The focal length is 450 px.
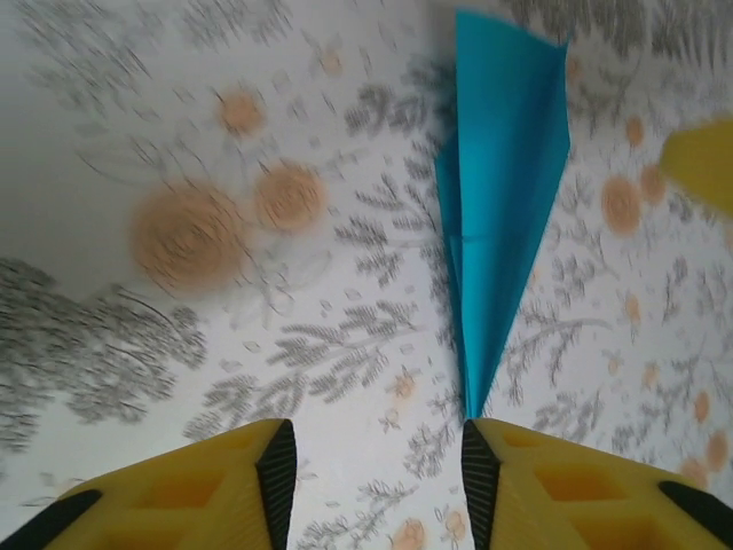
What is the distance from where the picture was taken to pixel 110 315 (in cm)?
15.2

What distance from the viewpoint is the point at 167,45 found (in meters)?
0.165

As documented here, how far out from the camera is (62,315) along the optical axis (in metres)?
0.146

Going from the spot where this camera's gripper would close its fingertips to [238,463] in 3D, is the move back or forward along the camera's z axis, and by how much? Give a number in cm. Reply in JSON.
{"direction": "back", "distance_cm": 2.3}

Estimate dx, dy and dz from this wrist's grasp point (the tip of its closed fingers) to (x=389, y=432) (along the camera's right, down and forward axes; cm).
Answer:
(0.7, 3.6, 10.6)

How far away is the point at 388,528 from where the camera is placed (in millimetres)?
197

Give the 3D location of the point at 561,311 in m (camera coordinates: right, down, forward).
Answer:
(0.110, 0.020, 0.256)

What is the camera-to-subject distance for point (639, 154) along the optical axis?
0.300 m

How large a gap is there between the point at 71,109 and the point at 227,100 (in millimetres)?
53

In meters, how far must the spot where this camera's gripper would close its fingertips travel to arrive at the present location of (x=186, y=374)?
0.097

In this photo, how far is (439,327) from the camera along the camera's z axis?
0.215 m

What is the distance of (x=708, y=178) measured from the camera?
0.122 metres

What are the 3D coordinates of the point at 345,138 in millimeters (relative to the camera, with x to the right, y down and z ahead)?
(-11, -61, 197)

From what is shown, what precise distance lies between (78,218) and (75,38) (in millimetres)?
62

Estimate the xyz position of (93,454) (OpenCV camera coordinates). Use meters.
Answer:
(-0.093, 0.060, 0.148)

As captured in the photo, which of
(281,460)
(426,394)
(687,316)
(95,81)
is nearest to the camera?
(281,460)

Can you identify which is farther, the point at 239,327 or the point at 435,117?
the point at 435,117

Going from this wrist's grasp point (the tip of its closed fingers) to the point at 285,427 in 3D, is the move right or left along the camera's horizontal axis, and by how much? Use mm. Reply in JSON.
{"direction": "left", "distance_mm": 18}

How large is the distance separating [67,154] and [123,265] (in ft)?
0.134

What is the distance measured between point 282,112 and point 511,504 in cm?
16.7

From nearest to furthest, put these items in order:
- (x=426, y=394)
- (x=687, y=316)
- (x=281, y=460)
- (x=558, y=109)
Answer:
(x=281, y=460), (x=426, y=394), (x=558, y=109), (x=687, y=316)

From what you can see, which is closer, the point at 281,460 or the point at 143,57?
the point at 281,460

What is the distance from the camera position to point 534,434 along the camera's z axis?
80 millimetres

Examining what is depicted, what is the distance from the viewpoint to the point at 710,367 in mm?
327

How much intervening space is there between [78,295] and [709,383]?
1.302ft

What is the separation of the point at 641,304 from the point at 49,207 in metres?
0.323
